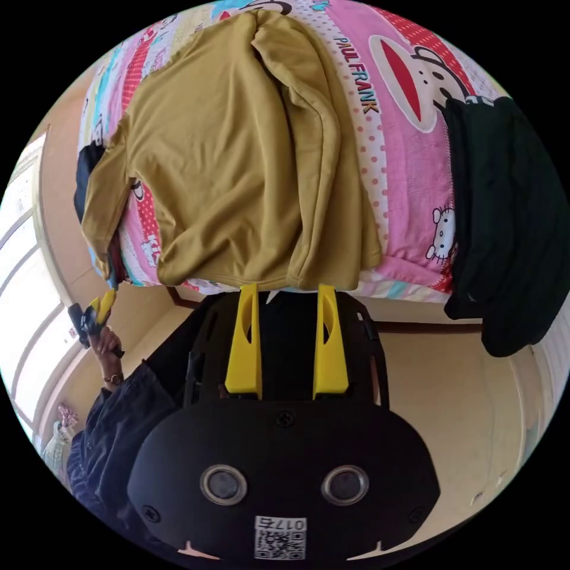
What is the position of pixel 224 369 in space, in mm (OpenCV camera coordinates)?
(-26, 34, 65)

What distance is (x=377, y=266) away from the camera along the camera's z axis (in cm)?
19.0

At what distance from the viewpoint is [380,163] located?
138 mm

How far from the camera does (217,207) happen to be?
21.3cm

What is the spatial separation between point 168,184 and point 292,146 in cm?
22.6

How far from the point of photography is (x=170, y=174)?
0.20 metres

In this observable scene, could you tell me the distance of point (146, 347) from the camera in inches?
40.53

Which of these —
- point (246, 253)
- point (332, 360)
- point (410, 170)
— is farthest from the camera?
point (246, 253)

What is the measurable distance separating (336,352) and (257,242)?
19.4 centimetres

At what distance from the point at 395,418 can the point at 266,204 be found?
0.22 m

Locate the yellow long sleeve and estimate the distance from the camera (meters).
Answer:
[238, 154], 0.171 meters

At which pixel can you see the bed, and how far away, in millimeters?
[410, 173], 129 millimeters

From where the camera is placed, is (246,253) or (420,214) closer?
(420,214)

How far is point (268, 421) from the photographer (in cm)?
4.3

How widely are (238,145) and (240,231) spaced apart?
12.4 centimetres

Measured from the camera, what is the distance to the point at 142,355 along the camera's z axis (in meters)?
0.96

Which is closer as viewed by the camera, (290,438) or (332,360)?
(290,438)

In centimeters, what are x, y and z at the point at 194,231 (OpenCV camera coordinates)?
(-14.4, -9.5, 23.3)

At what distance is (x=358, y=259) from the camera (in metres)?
0.18
